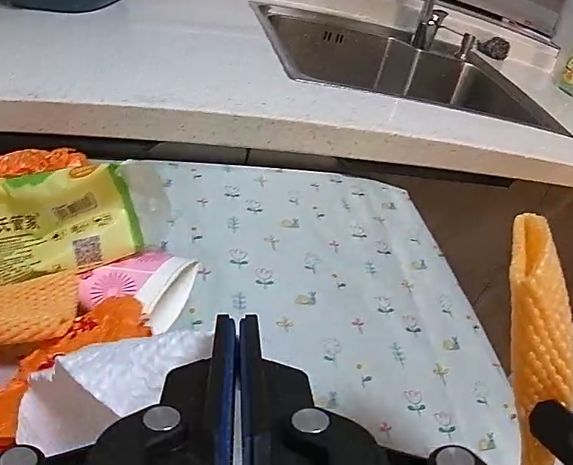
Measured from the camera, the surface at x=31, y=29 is 0.561 m away.
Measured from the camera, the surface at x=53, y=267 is 0.302 m away.
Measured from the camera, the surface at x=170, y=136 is 0.477 m away.
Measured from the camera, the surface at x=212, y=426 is 0.080 m away.
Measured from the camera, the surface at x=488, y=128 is 0.634 m away.
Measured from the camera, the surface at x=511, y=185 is 0.653 m away.
